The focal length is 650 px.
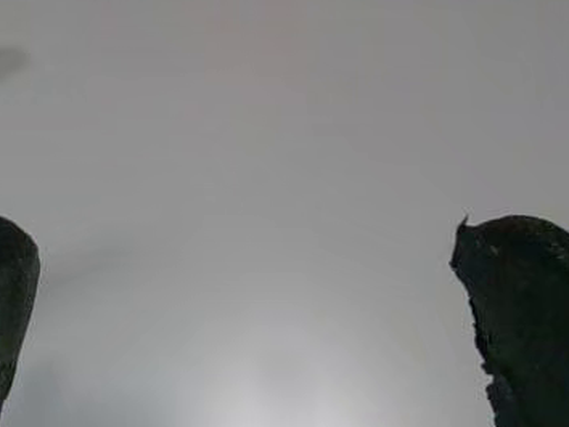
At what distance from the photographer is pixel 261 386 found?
9.28 inches

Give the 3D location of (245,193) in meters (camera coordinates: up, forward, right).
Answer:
(0.010, 0.333, -0.021)

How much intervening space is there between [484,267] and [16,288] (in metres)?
0.066

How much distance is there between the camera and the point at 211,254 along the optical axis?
11.60 inches

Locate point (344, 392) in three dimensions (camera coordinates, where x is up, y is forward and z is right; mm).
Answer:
(-61, 233, 20)

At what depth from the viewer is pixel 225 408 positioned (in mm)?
229

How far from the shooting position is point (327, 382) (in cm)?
23.7

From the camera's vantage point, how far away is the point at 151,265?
0.951 ft

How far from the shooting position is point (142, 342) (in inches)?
9.96

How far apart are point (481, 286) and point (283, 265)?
190mm

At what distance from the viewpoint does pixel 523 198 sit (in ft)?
1.046

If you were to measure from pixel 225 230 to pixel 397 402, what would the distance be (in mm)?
116

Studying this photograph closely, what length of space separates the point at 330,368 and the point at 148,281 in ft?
0.290

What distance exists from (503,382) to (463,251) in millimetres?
20

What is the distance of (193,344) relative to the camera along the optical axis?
9.92 inches

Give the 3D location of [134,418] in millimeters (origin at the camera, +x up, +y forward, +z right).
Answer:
(-71, 226, -52)

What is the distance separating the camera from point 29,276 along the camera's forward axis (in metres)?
0.099
